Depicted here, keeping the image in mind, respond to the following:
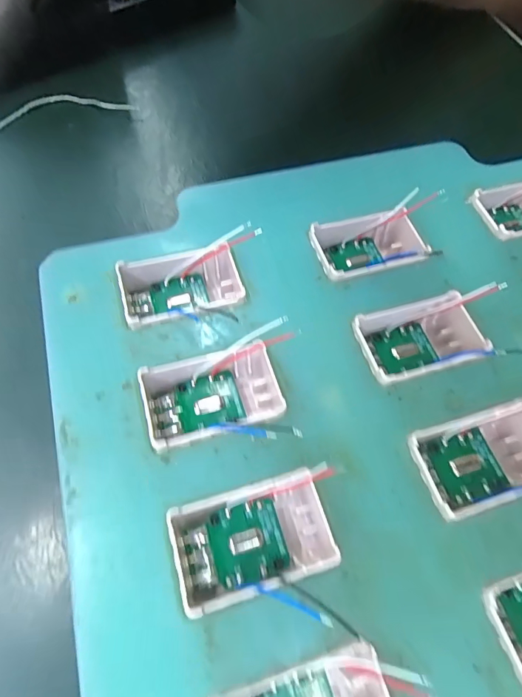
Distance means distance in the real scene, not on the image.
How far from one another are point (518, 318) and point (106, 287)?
111 millimetres

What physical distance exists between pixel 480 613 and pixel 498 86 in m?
0.31

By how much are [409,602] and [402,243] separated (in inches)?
3.81

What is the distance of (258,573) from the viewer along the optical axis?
0.288 feet

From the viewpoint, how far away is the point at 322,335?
0.11 meters

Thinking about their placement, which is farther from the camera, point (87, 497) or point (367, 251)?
point (367, 251)

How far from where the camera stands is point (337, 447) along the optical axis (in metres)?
0.09

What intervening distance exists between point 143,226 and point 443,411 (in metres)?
0.26

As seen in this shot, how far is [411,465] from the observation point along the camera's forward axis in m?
0.09

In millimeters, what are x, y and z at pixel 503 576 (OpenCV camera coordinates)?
(48, 45, 83)

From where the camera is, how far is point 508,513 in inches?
3.48

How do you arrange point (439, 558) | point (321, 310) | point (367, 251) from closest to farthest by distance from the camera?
point (439, 558) → point (321, 310) → point (367, 251)

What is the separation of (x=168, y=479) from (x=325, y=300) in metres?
0.06

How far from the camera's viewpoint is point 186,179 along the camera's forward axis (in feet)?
0.92

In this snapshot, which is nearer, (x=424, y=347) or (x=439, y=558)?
(x=439, y=558)

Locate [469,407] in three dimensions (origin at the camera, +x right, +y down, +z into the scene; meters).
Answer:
(0.049, 0.014, 0.099)

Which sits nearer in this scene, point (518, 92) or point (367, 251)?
point (367, 251)

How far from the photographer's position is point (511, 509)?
0.09 m

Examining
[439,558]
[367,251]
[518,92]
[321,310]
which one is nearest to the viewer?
[439,558]

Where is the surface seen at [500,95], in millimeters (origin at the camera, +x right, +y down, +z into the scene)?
(156, -164, 271)

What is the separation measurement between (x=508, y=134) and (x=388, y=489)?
0.980ft

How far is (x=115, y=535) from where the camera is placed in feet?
0.27

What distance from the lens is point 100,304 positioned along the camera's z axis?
10.6 cm
